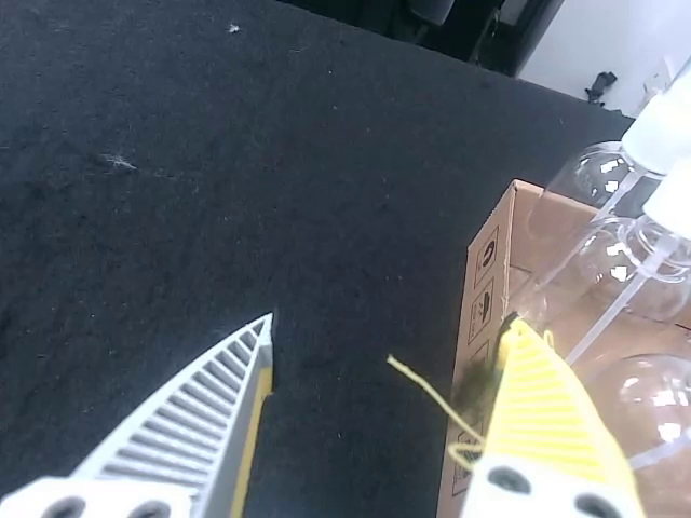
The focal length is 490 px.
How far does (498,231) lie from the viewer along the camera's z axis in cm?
22.4

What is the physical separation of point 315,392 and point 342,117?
17.9cm

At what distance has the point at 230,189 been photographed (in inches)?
9.99

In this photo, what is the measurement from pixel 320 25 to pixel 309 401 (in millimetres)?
283

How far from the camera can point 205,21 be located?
13.26 inches

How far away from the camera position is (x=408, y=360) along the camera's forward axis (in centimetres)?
21.8

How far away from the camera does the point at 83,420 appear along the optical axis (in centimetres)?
17.5

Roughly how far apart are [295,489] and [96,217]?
14.6cm

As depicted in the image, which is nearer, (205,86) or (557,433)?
(557,433)

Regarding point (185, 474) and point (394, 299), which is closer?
point (185, 474)

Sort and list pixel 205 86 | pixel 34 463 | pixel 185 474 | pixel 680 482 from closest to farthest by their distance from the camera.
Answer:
pixel 185 474 < pixel 34 463 < pixel 680 482 < pixel 205 86

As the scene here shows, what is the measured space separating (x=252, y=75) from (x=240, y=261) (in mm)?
144

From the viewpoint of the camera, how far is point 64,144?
0.246 metres

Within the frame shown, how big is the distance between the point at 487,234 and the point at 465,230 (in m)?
0.032

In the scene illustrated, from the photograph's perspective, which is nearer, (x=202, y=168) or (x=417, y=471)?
(x=417, y=471)

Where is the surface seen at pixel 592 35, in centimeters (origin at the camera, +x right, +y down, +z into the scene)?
(70.7, -59.0, 134.1)

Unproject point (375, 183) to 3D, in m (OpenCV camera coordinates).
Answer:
(0.024, -0.039, 0.279)

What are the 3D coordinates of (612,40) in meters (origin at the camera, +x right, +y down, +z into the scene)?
(0.759, -0.572, 1.332)

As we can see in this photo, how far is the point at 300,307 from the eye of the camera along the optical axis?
0.222 meters

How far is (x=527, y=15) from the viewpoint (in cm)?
135.7

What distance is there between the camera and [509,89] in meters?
0.368

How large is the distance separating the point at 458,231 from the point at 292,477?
0.156 meters

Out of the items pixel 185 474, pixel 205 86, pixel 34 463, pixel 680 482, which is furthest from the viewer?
pixel 205 86
